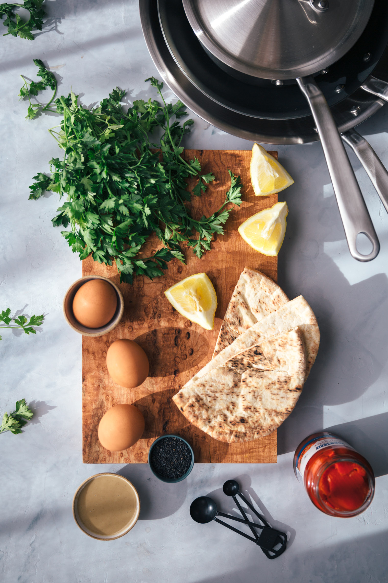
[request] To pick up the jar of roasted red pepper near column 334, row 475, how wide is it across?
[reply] approximately 7.6 centimeters
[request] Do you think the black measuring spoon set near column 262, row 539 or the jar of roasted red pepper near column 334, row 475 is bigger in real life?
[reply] the black measuring spoon set
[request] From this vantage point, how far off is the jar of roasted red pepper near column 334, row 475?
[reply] approximately 51.1 centimeters
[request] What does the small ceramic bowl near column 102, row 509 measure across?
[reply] approximately 8.2 centimeters
